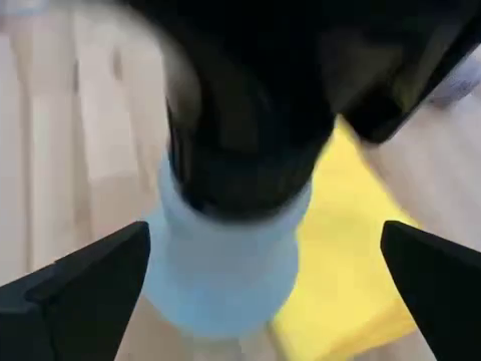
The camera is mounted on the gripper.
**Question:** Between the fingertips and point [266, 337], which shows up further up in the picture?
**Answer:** the fingertips

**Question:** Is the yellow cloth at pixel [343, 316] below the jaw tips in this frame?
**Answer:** yes

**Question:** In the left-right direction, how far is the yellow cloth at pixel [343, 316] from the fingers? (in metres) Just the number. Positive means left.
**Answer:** -0.068

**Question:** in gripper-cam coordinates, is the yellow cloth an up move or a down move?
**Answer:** down

